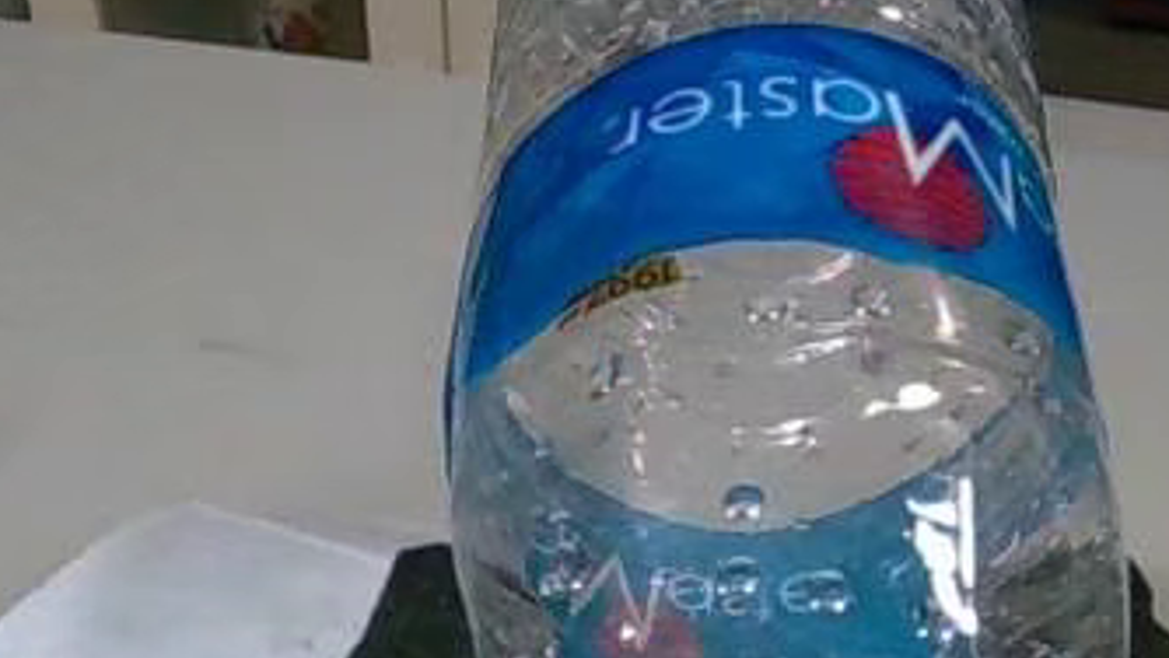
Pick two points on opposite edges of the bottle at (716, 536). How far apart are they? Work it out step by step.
Real size ≈ 3.7 cm
Edges: (454, 549), (1118, 518)
Apparent size = √((1118 − 454)² + (549 − 518)²) = 665 px
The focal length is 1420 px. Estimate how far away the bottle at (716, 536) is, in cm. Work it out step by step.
Distance = focal length × real size / apparent size = 1420 × 3.7 / 665 = 7.9 cm
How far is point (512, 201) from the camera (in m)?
0.094
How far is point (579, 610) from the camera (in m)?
0.073
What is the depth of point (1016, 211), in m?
0.089
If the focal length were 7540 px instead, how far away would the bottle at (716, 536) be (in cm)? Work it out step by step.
Distance = focal length × real size / apparent size = 7540 × 3.7 / 665 = 42.0 cm
